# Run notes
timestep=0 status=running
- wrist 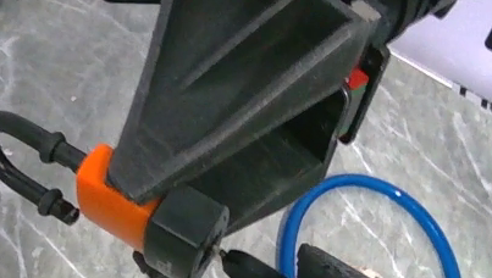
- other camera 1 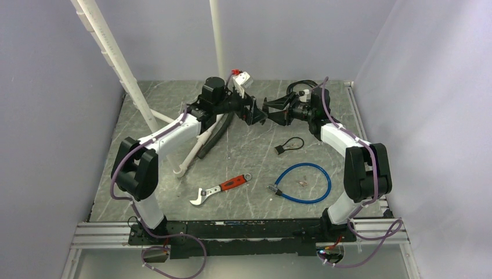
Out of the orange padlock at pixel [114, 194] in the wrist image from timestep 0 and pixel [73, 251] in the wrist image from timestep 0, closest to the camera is the orange padlock at pixel [114, 194] in the wrist image from timestep 0.
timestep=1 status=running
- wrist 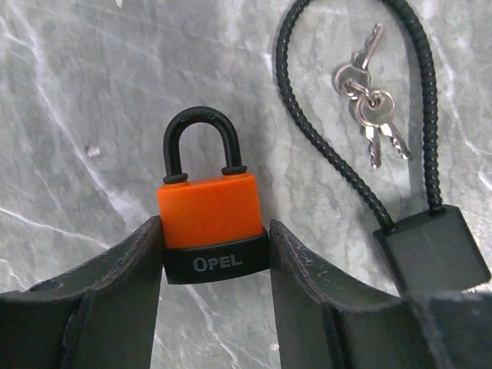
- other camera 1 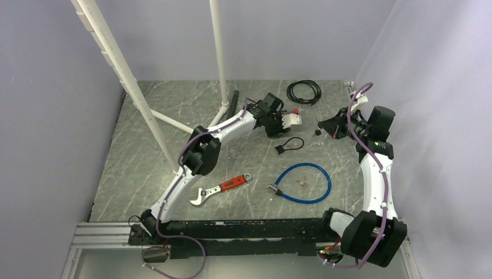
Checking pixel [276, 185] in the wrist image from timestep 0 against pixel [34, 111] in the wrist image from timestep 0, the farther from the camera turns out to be pixel [34, 111] in the wrist image from timestep 0.
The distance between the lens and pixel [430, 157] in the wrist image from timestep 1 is 14 cm.
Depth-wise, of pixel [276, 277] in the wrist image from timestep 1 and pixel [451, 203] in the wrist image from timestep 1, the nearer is pixel [276, 277] in the wrist image from timestep 1.
